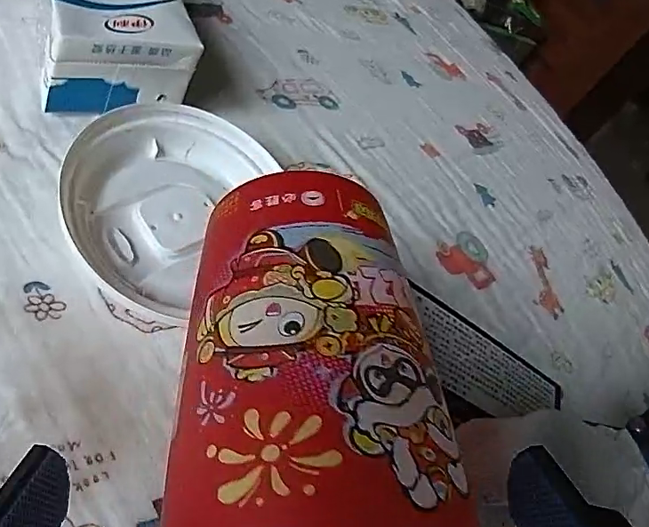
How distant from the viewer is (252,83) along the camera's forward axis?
0.289m

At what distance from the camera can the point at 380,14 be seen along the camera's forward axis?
44.3 centimetres

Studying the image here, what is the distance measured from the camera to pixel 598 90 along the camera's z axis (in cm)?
93.5

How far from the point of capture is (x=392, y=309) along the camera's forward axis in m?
0.126

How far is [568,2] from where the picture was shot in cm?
90.0

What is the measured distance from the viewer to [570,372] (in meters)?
0.285

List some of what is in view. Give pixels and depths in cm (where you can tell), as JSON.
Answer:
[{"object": "milk carton", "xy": [116, 26], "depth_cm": 19.6}, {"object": "white lid", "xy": [151, 203], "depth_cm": 20.1}, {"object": "red cartoon-printed paper cup", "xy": [320, 399]}]

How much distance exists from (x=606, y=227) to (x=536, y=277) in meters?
0.162

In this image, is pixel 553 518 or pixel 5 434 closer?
pixel 553 518

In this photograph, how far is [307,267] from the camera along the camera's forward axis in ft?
0.421

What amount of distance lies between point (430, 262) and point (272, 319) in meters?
0.168

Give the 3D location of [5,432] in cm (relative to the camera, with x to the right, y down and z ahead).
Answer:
(-9.3, 4.9, 13.6)

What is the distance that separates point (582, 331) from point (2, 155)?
327 mm

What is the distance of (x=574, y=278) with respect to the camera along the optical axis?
34.5 cm

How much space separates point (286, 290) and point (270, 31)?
0.264 metres

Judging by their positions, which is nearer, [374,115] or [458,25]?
[374,115]

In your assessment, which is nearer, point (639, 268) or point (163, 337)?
point (163, 337)

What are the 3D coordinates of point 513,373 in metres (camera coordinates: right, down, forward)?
(0.084, 0.047, 0.228)
